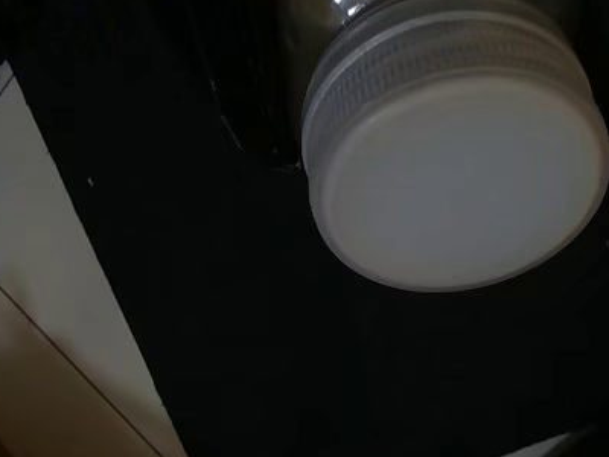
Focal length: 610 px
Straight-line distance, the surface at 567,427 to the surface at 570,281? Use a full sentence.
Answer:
The Euclidean distance from the surface at 567,427 to the surface at 570,281 measures 16.4 centimeters.
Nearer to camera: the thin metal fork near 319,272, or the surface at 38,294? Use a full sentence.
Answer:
I'd need a view that shows the thin metal fork, and this one doesn't.
